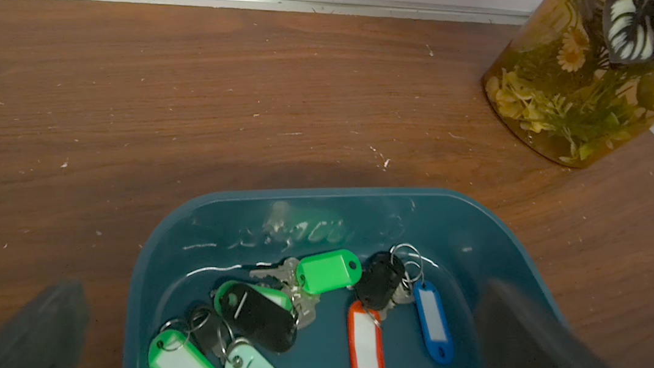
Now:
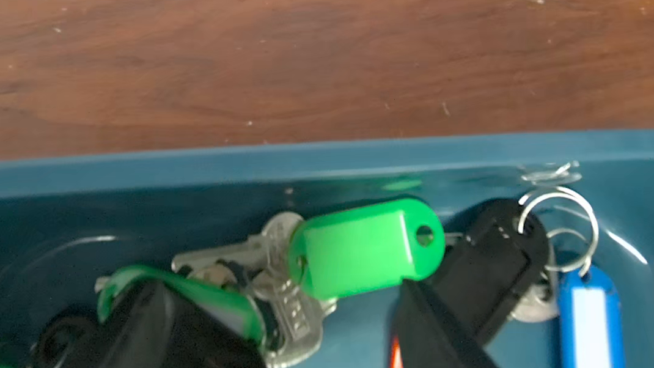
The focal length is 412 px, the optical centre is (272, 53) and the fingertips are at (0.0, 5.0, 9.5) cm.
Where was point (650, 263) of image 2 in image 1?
[443, 269]
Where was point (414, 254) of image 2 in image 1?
[349, 273]
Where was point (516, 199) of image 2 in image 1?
[388, 251]
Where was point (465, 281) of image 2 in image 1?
[372, 281]
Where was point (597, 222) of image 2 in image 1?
[420, 256]
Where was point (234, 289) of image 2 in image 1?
[276, 290]
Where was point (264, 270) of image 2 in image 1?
[287, 283]
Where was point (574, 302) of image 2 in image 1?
[420, 294]
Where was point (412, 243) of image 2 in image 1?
[347, 267]
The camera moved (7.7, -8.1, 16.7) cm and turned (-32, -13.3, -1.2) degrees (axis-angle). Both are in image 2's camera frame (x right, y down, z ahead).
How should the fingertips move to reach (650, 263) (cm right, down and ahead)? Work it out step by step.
Match in image 1: (443, 269)
Lens distortion: small
Without the rotation = (443, 269) rotated by (32, 13.3, 1.2) degrees = (537, 35)
Parallax in y = 35 − 263 = -228 px
Pixels from centre = 35 − 53 = -18 px
Depth = (focal length × move down − pixels from centre × move ahead) ÷ parallax = (412 × (-8.1) − (-18) × 16.7) ÷ (-228) = (-3337.2 − (-300.6)) ÷ (-228) = -3036.6 ÷ (-228) = 13.3 cm
Right of the camera ≈ 12.2 cm
Down from the camera ≈ 6.3 cm
Offset = (right, down, depth) − fingertips = (12.2, 6.3, 13.3) − (0.0, 5.0, 9.5) = (12.2, 1.3, 3.8) cm
Between the fingers? no
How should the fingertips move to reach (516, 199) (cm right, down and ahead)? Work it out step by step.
Match in image 1: (388, 251)
Lens distortion: small, but non-square pixels can throw off triangulation
Estimated depth ≈ 13.3 cm
Right of the camera ≈ 7.9 cm
Down from the camera ≈ 4.4 cm
Offset = (right, down, depth) − fingertips = (7.9, 4.4, 13.3) − (0.0, 5.0, 9.5) = (7.9, -0.6, 3.8) cm
Between the fingers? no
